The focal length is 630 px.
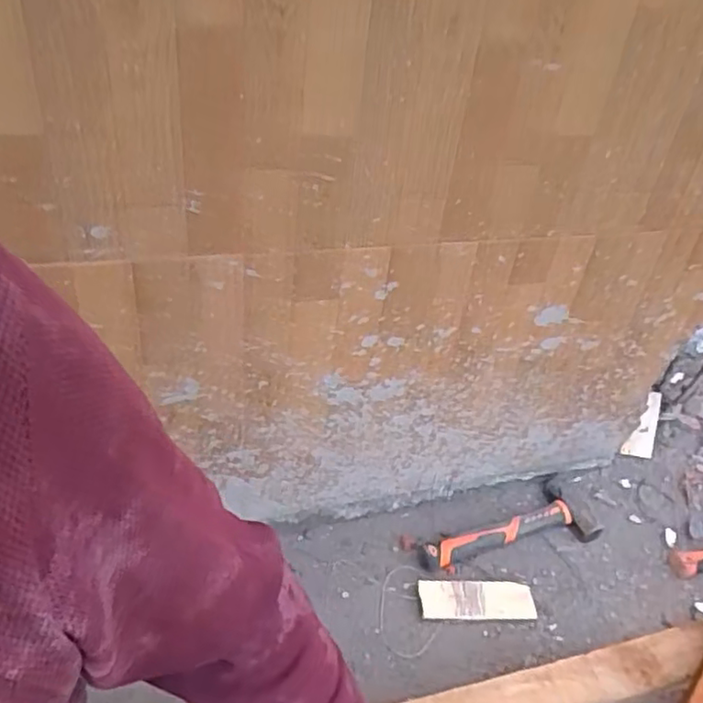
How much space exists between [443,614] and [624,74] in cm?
65.9

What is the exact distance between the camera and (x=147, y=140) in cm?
51.0

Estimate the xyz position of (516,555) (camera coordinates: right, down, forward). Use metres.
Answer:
(0.237, 0.294, 0.907)

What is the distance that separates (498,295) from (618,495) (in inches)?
19.30

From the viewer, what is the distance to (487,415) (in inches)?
33.40

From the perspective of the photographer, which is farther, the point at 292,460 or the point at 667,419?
the point at 667,419

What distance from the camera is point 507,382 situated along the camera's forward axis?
0.822 meters

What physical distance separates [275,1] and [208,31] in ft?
0.179

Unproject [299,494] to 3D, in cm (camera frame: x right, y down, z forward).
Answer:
(-6.8, 18.8, 83.0)

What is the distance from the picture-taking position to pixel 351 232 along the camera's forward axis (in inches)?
24.06

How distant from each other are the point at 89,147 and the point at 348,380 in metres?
0.365

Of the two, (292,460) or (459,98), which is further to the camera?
(292,460)

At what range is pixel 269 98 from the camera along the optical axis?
0.511 m

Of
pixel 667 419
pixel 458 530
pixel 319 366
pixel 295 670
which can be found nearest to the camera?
pixel 295 670

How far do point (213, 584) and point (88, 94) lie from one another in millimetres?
379

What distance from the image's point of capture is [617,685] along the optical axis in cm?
73.1

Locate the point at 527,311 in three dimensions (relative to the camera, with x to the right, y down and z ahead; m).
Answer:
(0.208, -0.047, 0.746)

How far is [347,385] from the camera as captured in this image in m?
0.735

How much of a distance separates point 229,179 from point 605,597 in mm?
744

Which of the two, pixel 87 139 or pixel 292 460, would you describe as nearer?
pixel 87 139

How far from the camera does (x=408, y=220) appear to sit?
0.623 m

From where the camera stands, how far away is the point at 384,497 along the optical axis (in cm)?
91.0

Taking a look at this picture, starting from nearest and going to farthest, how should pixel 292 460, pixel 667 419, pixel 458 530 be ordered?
pixel 292 460 < pixel 458 530 < pixel 667 419
